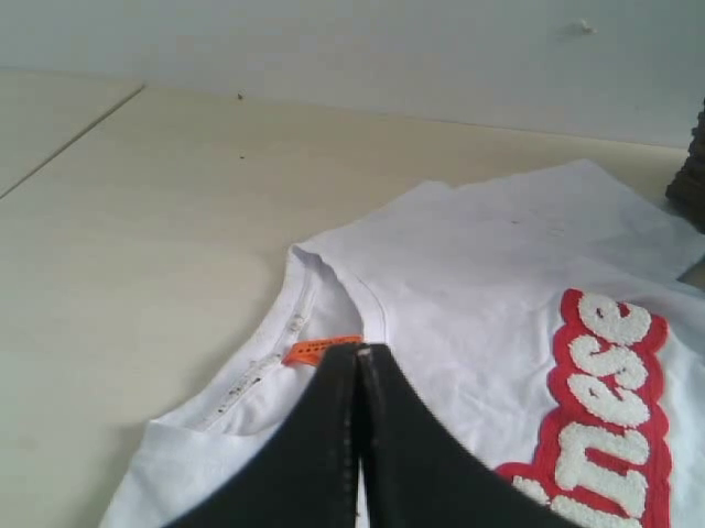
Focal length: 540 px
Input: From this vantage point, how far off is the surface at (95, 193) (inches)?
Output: 19.5
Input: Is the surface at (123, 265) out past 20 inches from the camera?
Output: no
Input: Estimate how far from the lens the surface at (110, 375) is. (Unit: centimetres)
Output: 32.8
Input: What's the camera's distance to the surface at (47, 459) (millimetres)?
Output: 282
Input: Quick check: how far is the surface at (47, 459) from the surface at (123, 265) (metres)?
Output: 0.162
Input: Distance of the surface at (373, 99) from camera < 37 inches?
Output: yes
